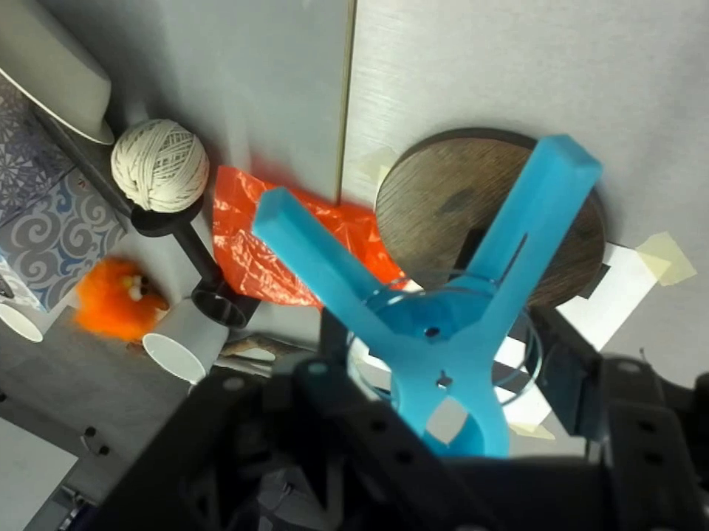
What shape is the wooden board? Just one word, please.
Round

Tell me the distance between the camera and the spot at pixel column 83, row 317.
67.2 cm

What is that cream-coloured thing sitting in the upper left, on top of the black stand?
A ball of string

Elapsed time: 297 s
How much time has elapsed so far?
297 seconds

Is it the point @ column 442, row 356 or the spot at pixel column 410, row 438 that's farther from the camera?
the point @ column 442, row 356

Tell me the distance between the camera and the spot at pixel column 168, row 323.
64.5 cm

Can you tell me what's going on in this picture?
A blue two-fingered gripper reaches over a metallic surface holding a round wooden board, crinkly red plastic, a ball of string, white cups and a fluffy orange toy.

need distance the spot at pixel column 242, row 107 to the point @ column 442, row 356
31.8 cm

